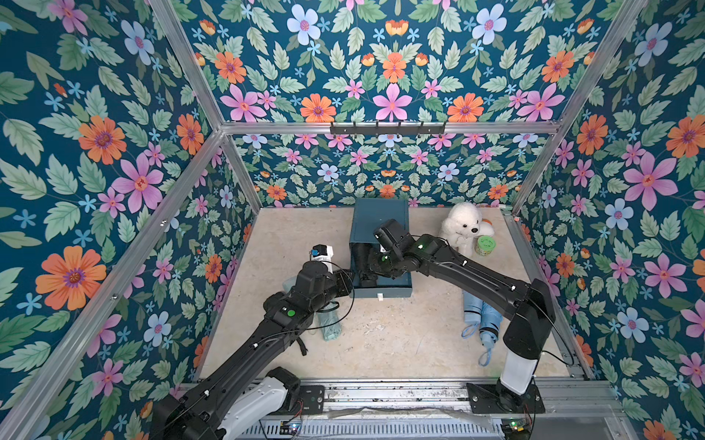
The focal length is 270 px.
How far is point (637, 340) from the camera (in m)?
0.698
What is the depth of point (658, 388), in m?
0.650
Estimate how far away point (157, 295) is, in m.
0.710
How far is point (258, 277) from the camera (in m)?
1.012
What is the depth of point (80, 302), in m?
0.525
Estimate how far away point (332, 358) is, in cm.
82.8
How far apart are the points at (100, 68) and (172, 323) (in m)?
0.633
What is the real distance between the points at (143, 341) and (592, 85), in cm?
144.4
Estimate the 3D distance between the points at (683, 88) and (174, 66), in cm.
126.4
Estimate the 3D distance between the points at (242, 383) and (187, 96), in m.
0.831
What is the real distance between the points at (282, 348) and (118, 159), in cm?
55.7
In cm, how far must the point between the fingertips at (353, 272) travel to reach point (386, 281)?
11.2
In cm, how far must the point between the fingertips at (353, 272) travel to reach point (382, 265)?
12.6
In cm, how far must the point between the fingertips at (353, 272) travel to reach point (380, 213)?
22.7
